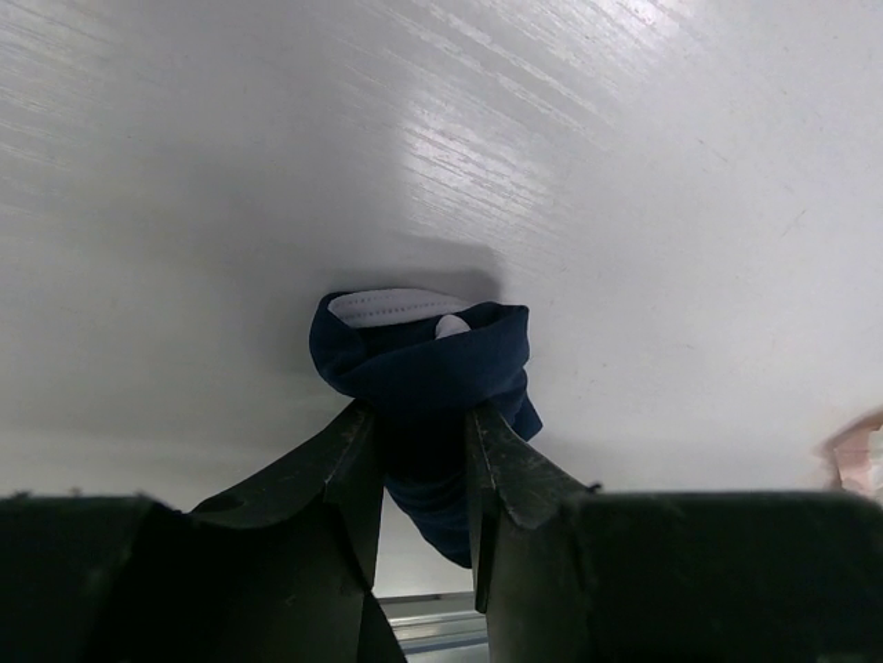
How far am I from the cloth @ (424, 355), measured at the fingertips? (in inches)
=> 1.0
